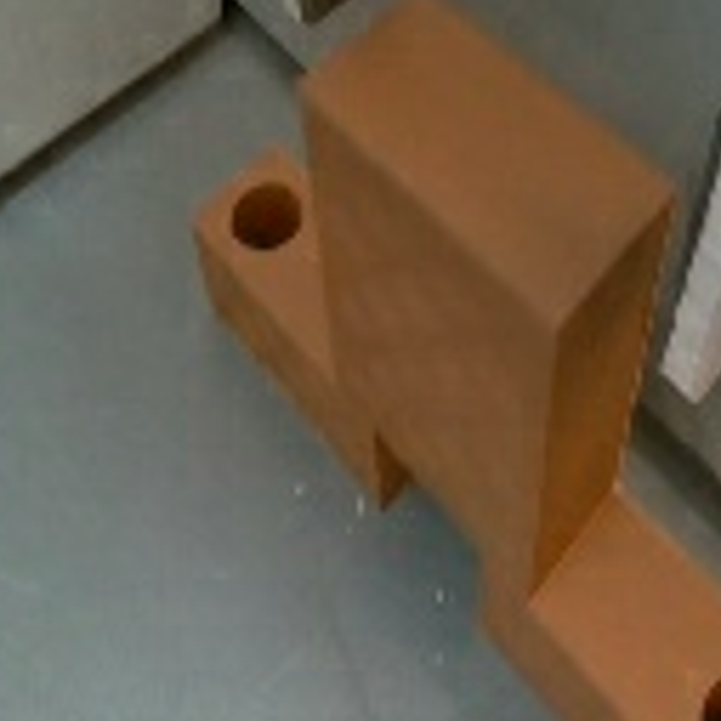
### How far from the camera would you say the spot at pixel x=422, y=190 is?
Maybe 0.142 m.

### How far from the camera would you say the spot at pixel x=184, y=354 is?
Maybe 0.259 m.

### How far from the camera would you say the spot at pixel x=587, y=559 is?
Maybe 0.187 m.

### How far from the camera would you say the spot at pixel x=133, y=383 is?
Maybe 0.256 m.

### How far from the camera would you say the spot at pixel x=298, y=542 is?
Maybe 0.229 m.

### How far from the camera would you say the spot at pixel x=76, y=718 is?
Maybe 0.213 m.

